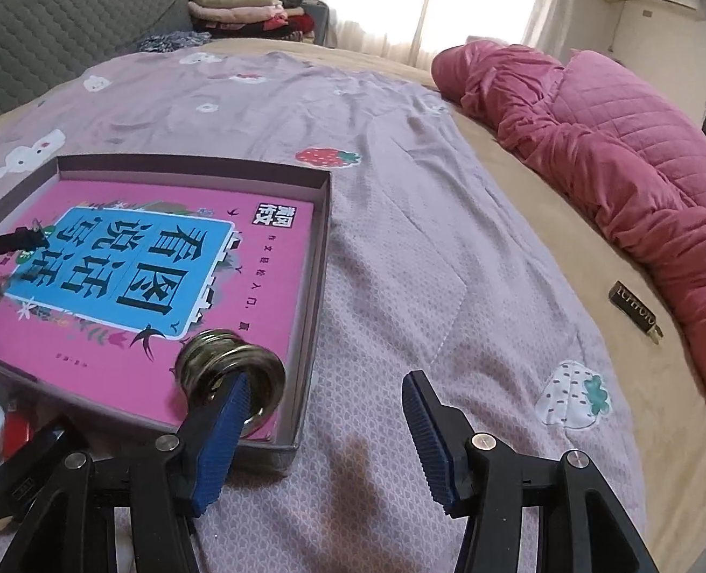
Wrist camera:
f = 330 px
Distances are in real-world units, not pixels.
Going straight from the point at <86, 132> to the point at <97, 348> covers 0.40 m.
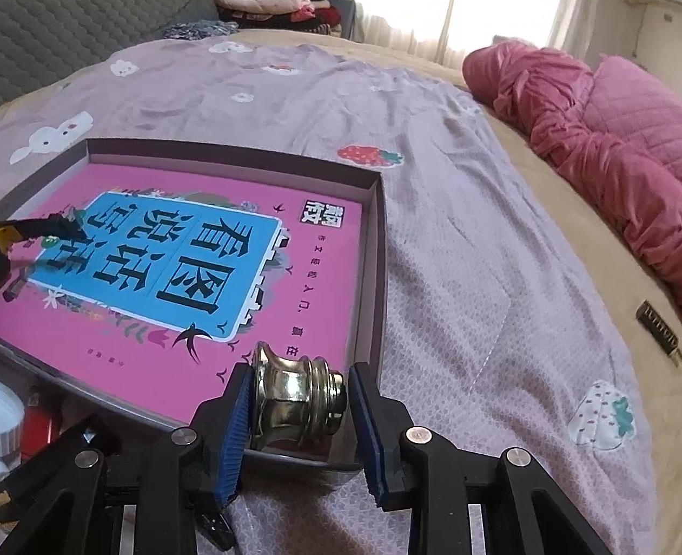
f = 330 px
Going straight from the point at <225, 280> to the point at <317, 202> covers 0.11 m.
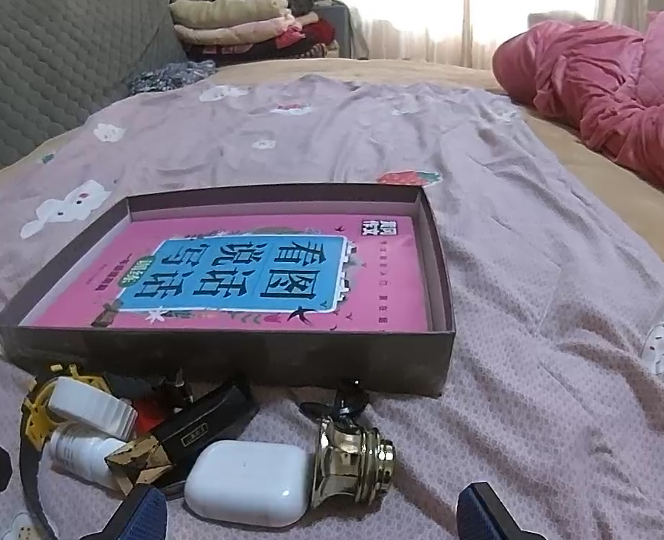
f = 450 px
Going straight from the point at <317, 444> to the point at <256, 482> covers 0.03 m.
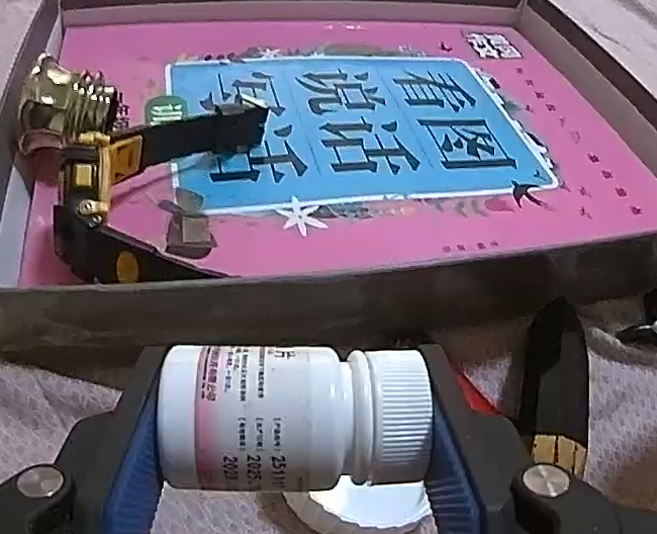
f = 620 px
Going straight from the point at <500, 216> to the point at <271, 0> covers 0.19 m.
